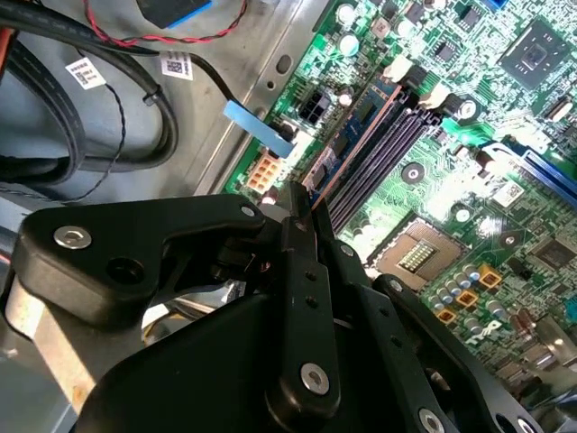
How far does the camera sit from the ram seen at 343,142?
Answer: 16.3 cm
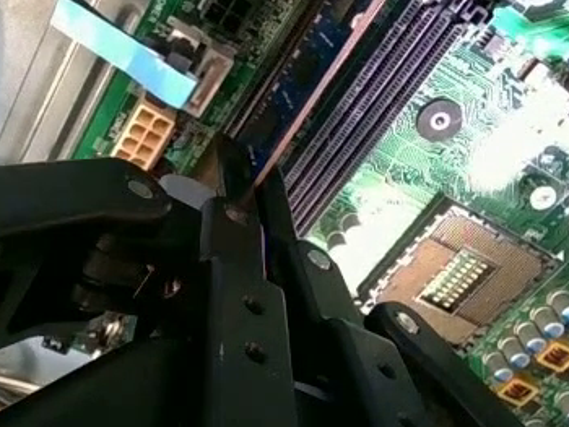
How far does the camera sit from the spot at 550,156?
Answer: 18.5 cm
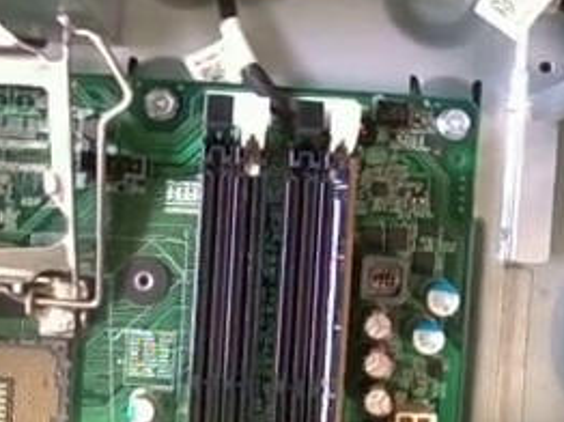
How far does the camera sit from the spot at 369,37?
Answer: 22.3 cm
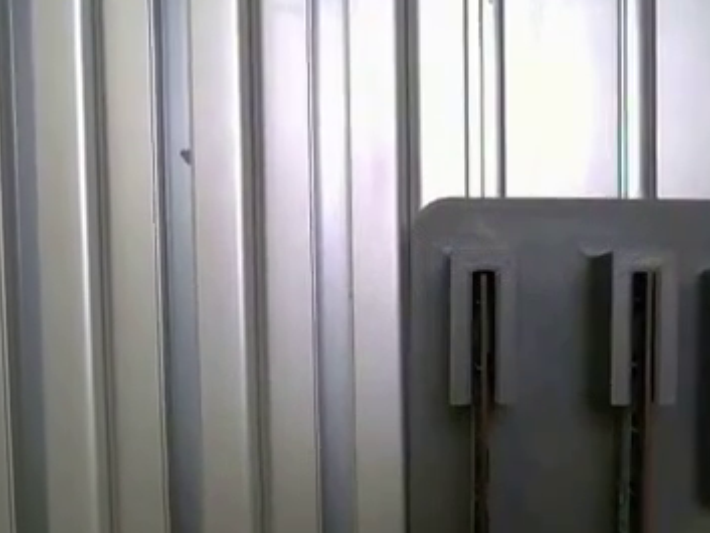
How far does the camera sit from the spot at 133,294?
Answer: 21.2 cm
